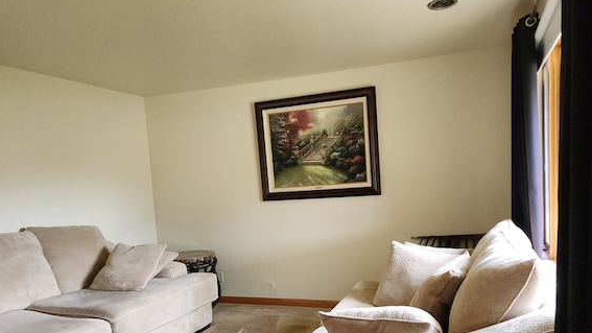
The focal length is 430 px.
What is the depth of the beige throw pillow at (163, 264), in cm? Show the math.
Opposite edges: (153, 277), (178, 252)
Real size ~ 28.4 cm
Size in the image = sqrt((178 - 153)**2 + (277 - 252)**2) = 35 px
Depth = focal length * real size / size in the image = 430 * 28.4 / 35 = 348.9 cm
